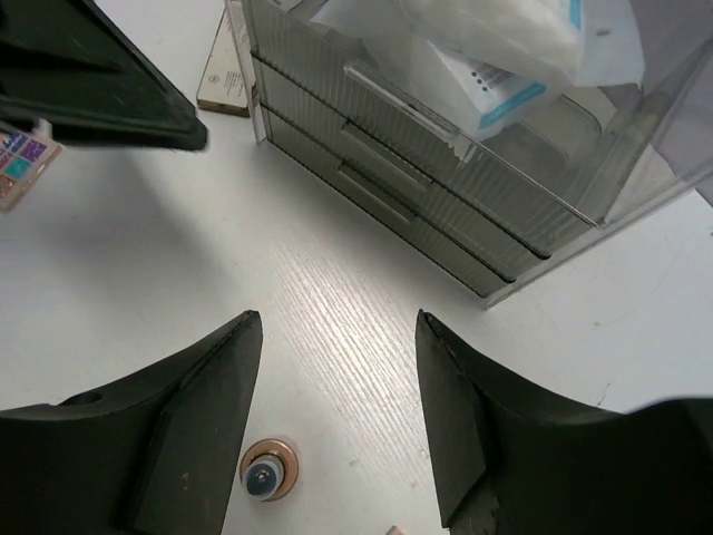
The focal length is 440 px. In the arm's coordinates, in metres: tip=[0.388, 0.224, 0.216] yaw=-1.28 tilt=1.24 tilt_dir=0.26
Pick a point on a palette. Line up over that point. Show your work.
Palette: pixel (26, 153)
Going straight down, the gripper lands at: (320, 384)
Offset right in the image ≈ -0.258 m
Offset up in the image ≈ 0.185 m
Image right, in the arm's axes = (cos(yaw), sin(yaw)) = (cos(-1.28), sin(-1.28)) = (0.287, -0.958)
Image up, in the arm's axes = (-sin(yaw), cos(yaw)) = (0.958, 0.287)
Move = offset right * image right + offset up * image up = -0.258 * (0.287, -0.958) + 0.185 * (0.958, 0.287) = (0.103, 0.300) m
Target = tip + move = (0.388, 0.224) + (0.103, 0.300) = (0.491, 0.524) m
Length of the move = sqrt(0.103^2 + 0.300^2) = 0.317 m
Lined up before moving (within 0.02 m)? 0.317 >= 0.02, so no
